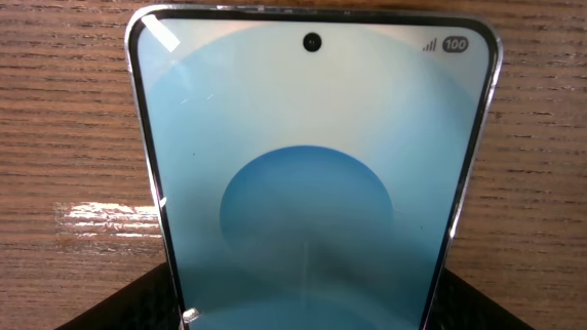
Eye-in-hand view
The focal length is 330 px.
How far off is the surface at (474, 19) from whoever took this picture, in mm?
about 64 millimeters

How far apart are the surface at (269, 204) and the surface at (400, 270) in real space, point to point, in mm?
about 39 millimeters

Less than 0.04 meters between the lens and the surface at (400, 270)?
no

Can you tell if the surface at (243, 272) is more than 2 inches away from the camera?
yes

